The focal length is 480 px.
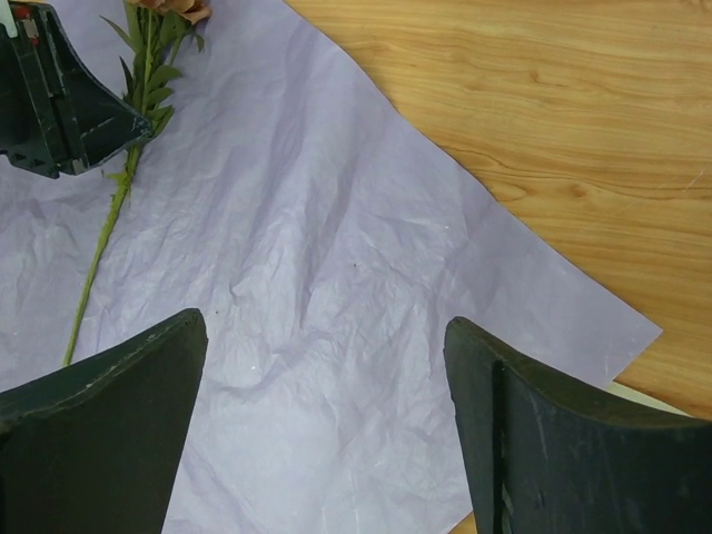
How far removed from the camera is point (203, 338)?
148 mm

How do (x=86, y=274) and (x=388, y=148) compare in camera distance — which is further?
(x=86, y=274)

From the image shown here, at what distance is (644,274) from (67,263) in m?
0.415

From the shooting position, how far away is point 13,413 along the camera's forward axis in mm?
70

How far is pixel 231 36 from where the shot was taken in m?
0.374

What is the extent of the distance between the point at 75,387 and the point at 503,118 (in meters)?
0.305

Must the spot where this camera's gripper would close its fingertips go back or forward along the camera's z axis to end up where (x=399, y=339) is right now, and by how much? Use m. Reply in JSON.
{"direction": "forward", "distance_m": 0.163}

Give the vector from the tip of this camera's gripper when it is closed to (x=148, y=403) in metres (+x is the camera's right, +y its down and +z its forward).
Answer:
(-0.036, 0.013, -0.044)

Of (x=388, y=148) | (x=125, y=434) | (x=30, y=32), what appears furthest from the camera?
(x=388, y=148)

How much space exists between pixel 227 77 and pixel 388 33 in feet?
0.422

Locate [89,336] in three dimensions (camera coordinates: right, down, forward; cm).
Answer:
(-20.8, 5.4, 36.5)

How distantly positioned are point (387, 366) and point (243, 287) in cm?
11.5

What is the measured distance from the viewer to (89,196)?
0.380 meters

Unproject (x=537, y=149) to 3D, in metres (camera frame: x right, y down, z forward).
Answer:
(0.119, -0.077, 0.314)

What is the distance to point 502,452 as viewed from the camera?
9.7 centimetres

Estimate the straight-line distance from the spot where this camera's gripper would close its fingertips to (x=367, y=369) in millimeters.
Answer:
174

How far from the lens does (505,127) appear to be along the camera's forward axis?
0.320m

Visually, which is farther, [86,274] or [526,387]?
[86,274]

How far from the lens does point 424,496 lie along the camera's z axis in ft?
0.968

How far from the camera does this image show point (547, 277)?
299 mm

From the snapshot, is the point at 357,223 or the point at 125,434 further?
the point at 357,223

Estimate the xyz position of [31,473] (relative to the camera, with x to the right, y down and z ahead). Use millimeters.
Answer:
(-46, 29, 66)

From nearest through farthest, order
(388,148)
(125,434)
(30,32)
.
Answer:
(125,434) → (30,32) → (388,148)

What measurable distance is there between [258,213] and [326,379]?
0.127m

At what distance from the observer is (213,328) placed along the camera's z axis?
339mm

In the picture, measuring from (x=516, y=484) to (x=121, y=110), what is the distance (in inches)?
13.82

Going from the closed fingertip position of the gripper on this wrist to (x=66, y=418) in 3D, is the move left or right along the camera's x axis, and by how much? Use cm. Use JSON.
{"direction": "left", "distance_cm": 3.6}
